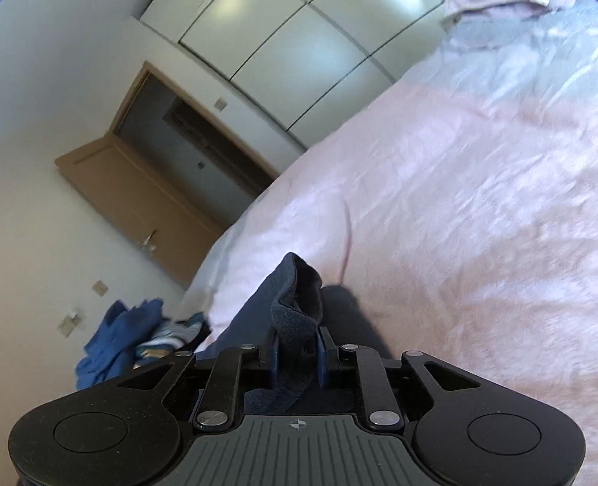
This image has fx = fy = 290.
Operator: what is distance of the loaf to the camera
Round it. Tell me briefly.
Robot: I'd need a view that shows the loaf, and this one doesn't.
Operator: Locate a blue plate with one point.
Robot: I don't see the blue plate anywhere in the frame.
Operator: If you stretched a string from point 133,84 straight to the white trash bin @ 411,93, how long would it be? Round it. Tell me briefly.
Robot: The camera can't see the white trash bin from here.
